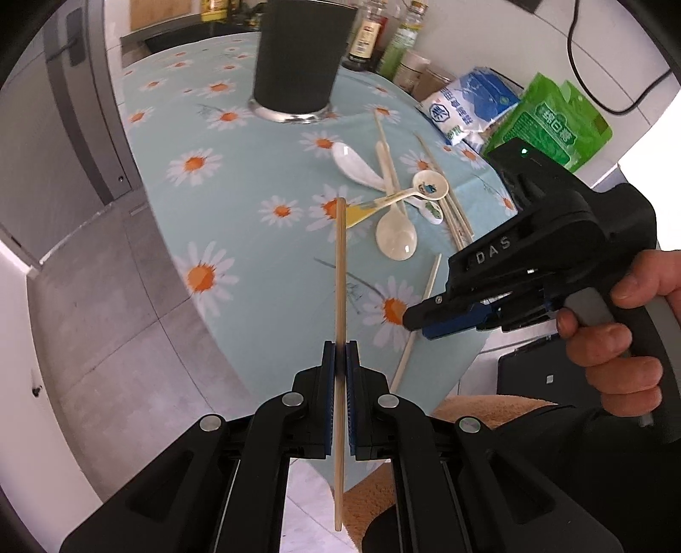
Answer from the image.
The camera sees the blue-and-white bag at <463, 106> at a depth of 34.2 centimetres.
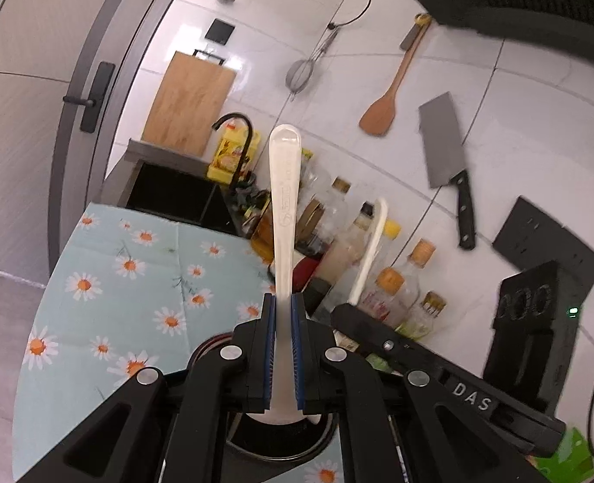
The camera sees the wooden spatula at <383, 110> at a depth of 53.8 centimetres.
